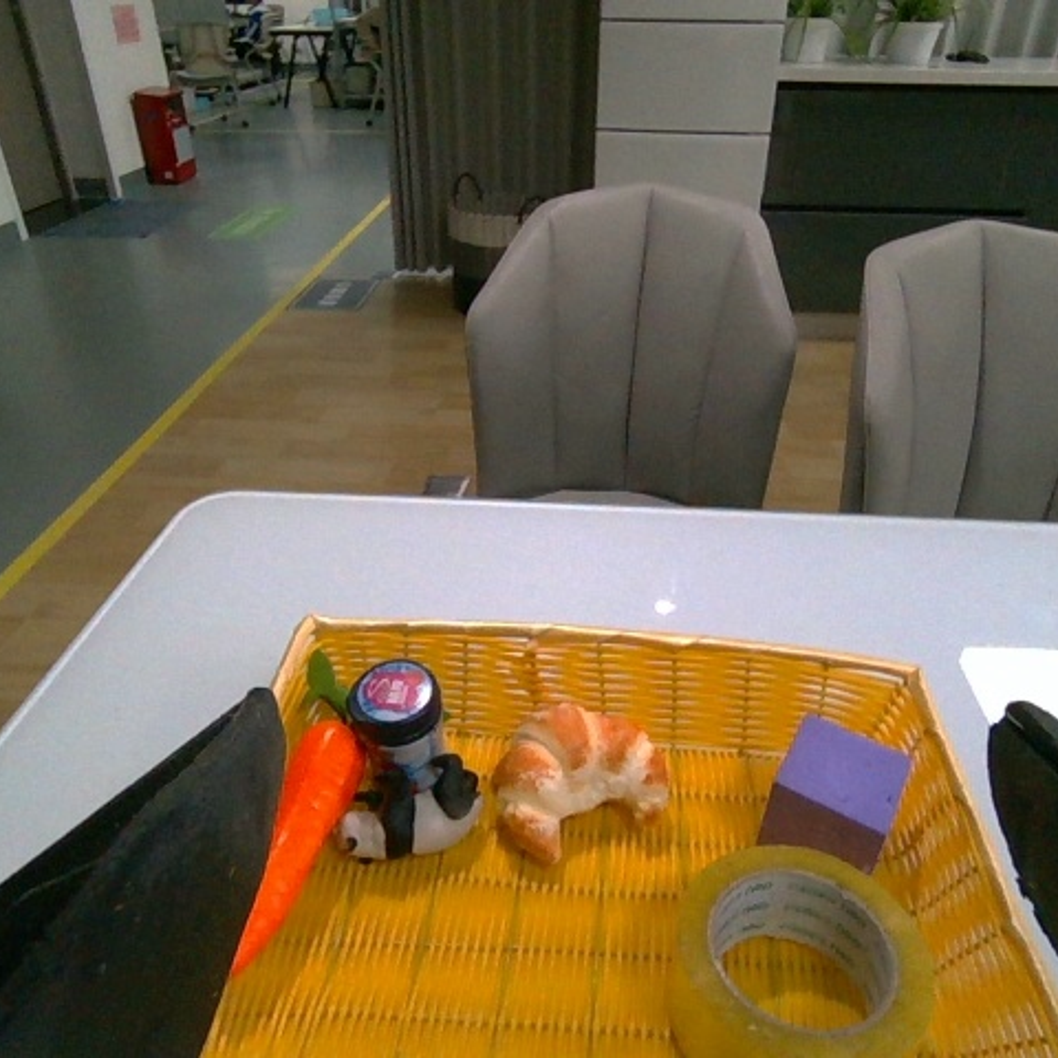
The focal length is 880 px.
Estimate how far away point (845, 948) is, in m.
0.411
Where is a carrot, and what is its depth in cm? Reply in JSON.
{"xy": [303, 827], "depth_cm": 43.2}
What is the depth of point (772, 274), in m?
1.014
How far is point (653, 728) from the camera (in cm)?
54.2
